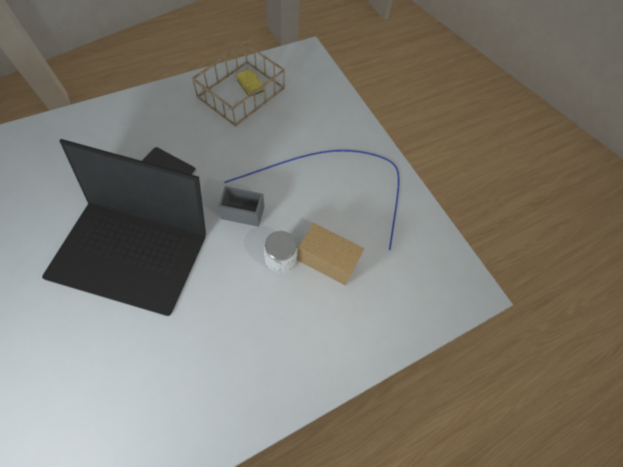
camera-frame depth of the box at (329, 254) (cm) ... 94.2
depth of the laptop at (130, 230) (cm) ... 101.5
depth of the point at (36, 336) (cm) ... 89.2
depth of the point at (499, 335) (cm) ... 192.0
